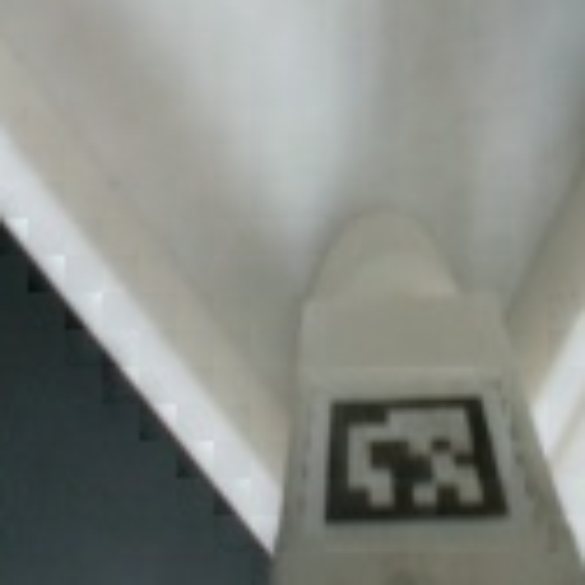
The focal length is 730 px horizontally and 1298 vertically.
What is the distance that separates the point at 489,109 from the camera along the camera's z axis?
148 mm

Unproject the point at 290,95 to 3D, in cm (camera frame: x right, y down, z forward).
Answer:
(0.0, -2.2, 14.8)

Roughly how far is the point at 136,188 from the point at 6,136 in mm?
31

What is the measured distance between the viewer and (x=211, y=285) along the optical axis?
0.153m

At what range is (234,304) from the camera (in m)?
0.153

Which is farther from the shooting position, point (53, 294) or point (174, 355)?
point (53, 294)

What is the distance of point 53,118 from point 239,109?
0.035m

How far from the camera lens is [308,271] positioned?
0.501ft

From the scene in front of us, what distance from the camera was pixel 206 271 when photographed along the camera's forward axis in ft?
0.501

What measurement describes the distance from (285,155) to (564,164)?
58 mm

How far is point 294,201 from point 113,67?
1.49 inches

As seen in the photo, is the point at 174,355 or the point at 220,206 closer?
the point at 174,355

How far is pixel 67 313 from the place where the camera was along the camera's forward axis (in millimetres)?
157

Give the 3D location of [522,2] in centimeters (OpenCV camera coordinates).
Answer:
(4.7, -3.3, 14.6)

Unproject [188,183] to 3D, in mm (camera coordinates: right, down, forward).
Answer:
(-21, -12, 151)

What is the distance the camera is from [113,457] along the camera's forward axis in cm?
16.0

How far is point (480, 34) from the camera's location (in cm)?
14.6

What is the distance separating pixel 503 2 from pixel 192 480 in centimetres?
8.7

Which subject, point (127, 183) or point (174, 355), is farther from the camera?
point (127, 183)

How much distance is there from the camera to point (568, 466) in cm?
13.1

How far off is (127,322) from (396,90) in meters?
0.059
